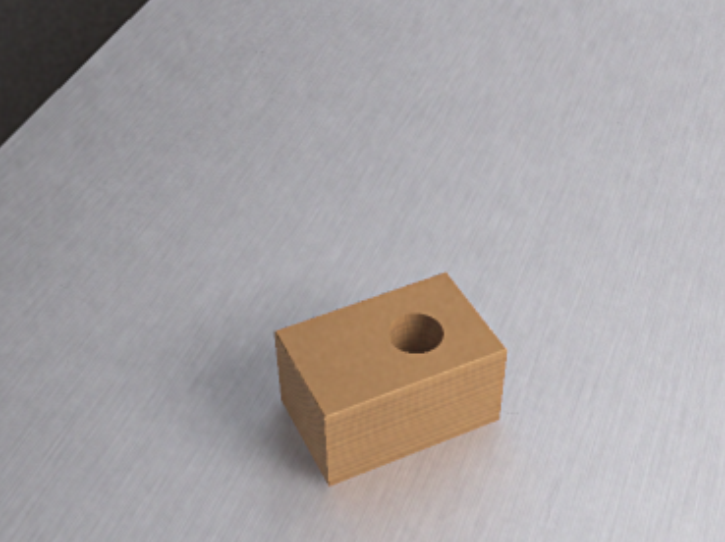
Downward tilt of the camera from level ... 43°
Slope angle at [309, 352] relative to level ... 0°
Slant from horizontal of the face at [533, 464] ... 0°
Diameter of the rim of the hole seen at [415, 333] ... 0.7 in
